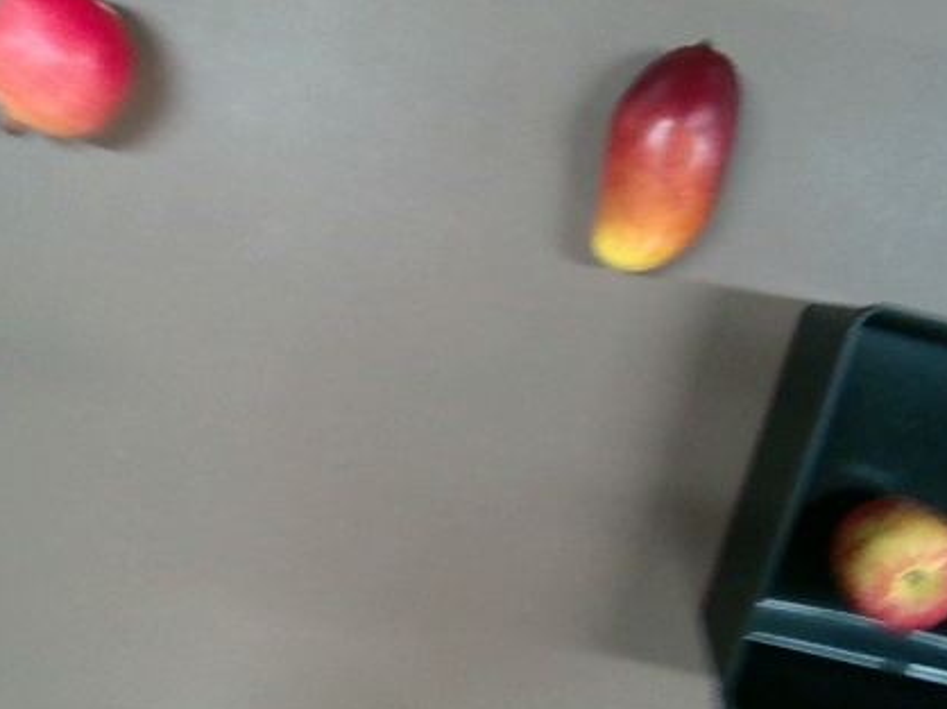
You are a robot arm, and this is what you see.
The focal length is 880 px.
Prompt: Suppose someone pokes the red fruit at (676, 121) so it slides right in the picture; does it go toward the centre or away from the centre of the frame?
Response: away from the centre

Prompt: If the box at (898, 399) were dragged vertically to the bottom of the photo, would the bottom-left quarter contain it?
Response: no

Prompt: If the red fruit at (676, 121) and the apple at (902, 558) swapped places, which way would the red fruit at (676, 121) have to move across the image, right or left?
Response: right

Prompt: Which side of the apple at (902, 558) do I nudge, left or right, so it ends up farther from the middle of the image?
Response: left

